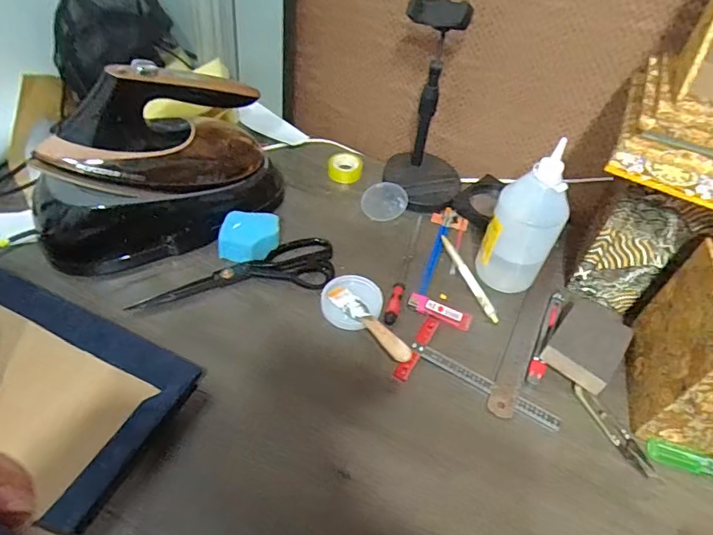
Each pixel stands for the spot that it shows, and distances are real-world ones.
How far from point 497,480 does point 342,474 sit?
0.476ft

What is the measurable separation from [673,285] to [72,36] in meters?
0.801

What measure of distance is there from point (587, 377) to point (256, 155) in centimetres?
47.5

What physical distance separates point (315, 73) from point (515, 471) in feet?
2.012

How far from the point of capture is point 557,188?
0.493m

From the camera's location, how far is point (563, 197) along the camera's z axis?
50.7 cm

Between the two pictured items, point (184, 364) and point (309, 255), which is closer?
point (184, 364)

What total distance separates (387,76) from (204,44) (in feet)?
1.012

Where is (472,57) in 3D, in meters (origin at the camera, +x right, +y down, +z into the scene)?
(0.153, -0.276, 0.629)

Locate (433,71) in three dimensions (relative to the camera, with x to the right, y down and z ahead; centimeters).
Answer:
(9.8, -24.9, 60.8)

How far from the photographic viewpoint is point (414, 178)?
705 millimetres

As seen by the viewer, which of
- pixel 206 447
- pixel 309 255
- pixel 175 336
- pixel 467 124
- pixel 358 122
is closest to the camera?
pixel 206 447

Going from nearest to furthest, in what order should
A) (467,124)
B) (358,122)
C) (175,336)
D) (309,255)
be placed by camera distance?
(175,336) < (309,255) < (467,124) < (358,122)

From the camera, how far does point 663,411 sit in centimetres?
44.5

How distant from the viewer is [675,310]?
1.538ft

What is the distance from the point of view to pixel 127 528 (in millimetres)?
411

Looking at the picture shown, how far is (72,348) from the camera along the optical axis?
1.552ft

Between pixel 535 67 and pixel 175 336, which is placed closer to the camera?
pixel 175 336

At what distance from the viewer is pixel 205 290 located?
568 mm

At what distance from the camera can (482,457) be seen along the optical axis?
0.458m

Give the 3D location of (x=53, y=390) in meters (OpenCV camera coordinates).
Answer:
(-0.277, 0.113, 0.438)

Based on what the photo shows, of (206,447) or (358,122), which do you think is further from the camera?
(358,122)

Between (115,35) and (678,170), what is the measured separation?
0.728 metres
